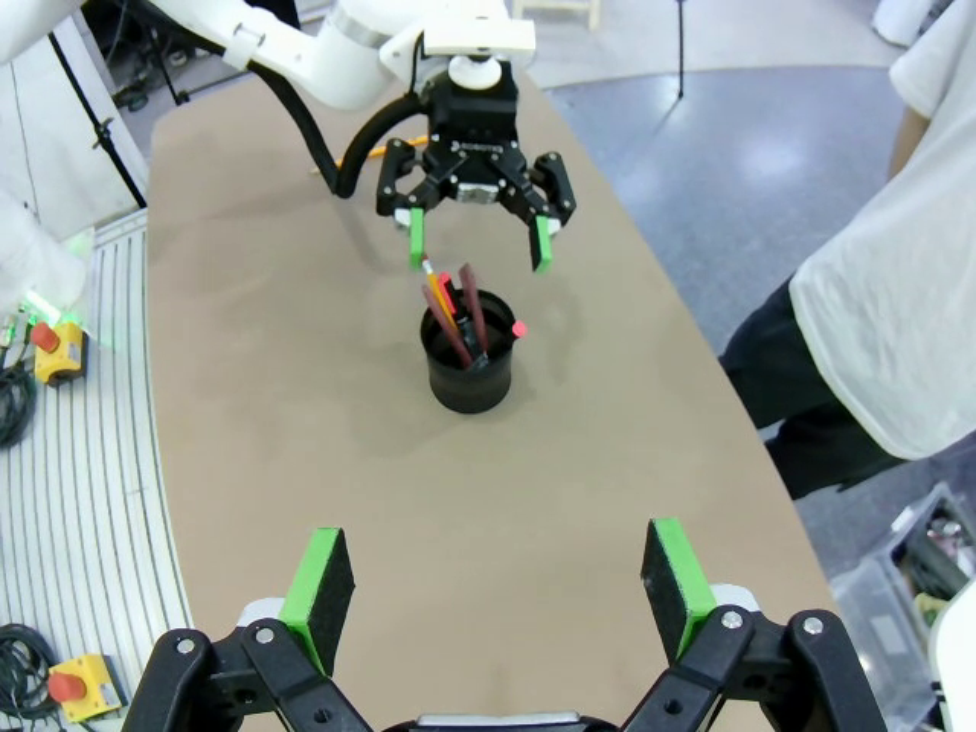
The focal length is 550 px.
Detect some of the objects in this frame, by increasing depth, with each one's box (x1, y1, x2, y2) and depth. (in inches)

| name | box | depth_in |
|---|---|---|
| yellow emergency stop box | [50, 654, 122, 723] | 18.6 |
| black pen holder | [419, 290, 515, 415] | 19.4 |
| yellow emergency stop box | [35, 322, 87, 386] | 26.0 |
| black tripod | [49, 32, 146, 209] | 34.6 |
| clear plastic bin | [831, 558, 936, 732] | 44.6 |
| clear plastic bin | [868, 482, 976, 653] | 48.1 |

